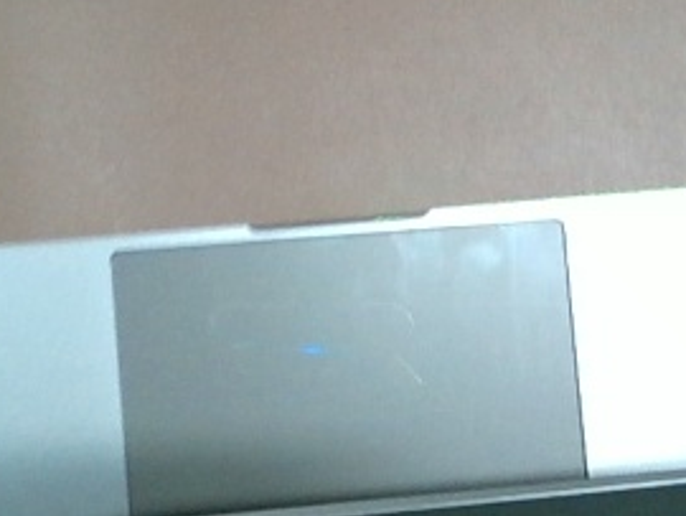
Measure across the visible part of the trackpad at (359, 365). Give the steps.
Physical size ≈ 13.4 cm
Edge pixels: (121, 385), (571, 348)
Apparent size = √((571 − 121)² + (385 − 348)²) = 452 px
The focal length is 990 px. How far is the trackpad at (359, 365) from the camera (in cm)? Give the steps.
Distance = focal length × physical size / apparent size = 990 × 13.4 / 452 = 29.3 cm
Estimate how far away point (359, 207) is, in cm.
29.9
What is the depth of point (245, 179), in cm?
29.8
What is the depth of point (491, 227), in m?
0.298
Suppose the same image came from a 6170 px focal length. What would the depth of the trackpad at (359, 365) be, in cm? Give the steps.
Distance = focal length × physical size / apparent size = 6170 × 13.4 / 452 = 182.9 cm
